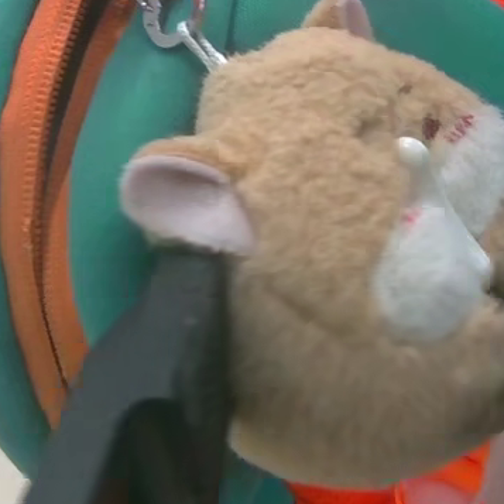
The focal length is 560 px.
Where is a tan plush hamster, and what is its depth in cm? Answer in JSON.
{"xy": [343, 257], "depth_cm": 7.5}
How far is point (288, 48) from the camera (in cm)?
9.3
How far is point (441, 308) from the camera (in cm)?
7.6
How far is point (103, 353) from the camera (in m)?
0.07
